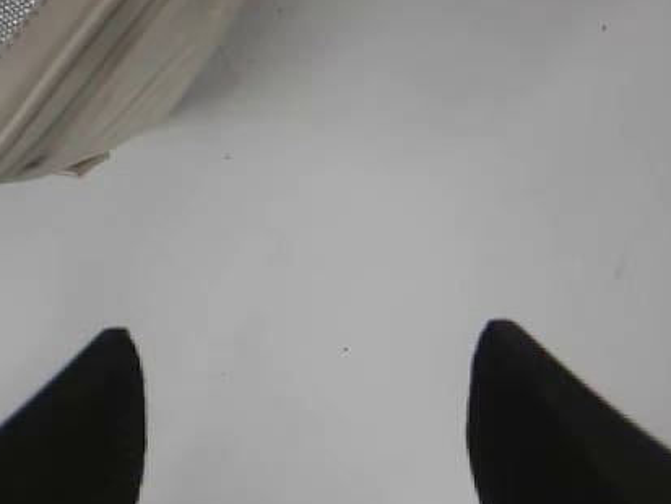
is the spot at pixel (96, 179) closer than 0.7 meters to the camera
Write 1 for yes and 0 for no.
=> 1
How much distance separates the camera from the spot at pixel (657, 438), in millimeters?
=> 331 millimeters
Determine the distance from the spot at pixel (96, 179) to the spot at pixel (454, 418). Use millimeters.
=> 179 millimeters
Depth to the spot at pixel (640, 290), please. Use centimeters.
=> 31.7 centimeters
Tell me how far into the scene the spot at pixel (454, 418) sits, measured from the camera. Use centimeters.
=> 33.8 centimeters
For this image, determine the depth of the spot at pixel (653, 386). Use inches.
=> 12.8 inches
